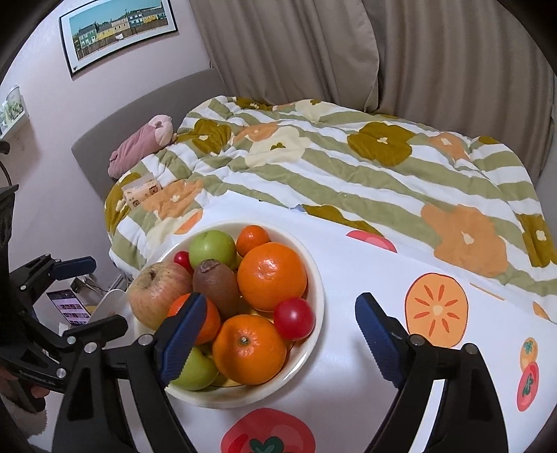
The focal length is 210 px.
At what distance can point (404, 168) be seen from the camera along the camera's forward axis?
1.832ft

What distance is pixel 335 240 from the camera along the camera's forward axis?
249 mm

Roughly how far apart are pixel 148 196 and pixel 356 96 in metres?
1.037

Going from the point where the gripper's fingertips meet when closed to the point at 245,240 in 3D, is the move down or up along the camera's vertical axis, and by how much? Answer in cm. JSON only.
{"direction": "up", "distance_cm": 3.4}

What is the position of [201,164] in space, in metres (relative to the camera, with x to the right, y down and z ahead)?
(-0.321, -0.305, 0.812)

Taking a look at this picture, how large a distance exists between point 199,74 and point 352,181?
1235 millimetres

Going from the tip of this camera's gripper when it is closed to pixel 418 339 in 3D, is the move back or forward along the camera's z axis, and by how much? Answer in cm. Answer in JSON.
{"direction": "back", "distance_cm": 6.2}

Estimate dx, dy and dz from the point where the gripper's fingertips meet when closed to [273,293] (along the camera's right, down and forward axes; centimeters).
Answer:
(-0.5, 0.8, 3.8)

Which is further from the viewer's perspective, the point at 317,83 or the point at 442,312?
the point at 317,83

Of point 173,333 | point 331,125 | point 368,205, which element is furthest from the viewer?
point 331,125

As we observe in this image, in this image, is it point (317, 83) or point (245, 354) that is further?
point (317, 83)

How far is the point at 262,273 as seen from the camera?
0.562ft

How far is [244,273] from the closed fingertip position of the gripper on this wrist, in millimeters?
58

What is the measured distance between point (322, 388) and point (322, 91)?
125.7 centimetres

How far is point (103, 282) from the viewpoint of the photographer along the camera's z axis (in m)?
0.979

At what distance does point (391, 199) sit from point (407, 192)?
2.61 inches

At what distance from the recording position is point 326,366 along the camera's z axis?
15.7 centimetres

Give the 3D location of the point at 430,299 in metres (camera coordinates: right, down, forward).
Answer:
(0.154, 0.062, 0.169)

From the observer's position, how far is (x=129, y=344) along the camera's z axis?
0.631 ft

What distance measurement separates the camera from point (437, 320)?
15.4cm

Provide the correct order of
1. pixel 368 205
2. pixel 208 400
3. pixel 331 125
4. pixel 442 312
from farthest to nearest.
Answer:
pixel 331 125 → pixel 368 205 → pixel 442 312 → pixel 208 400

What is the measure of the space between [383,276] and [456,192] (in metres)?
0.500

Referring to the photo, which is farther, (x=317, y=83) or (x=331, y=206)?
(x=317, y=83)

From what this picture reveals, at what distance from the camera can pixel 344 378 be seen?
0.480 ft

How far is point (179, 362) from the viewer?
0.073m

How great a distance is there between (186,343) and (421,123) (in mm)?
1245

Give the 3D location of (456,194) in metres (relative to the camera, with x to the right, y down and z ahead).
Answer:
(0.507, -0.125, 0.443)
